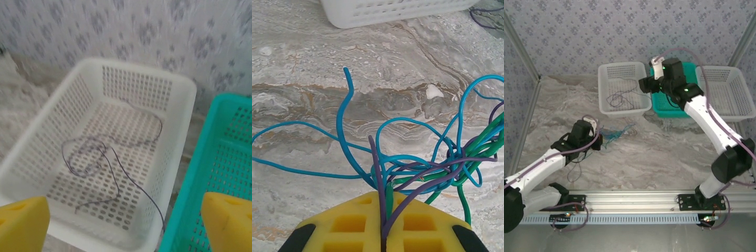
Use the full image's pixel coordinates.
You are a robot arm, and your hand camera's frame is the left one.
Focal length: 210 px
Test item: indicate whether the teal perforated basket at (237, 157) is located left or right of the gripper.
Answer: Right, I think.
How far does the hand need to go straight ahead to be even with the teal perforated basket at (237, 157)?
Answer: Looks like 28.2 centimeters.
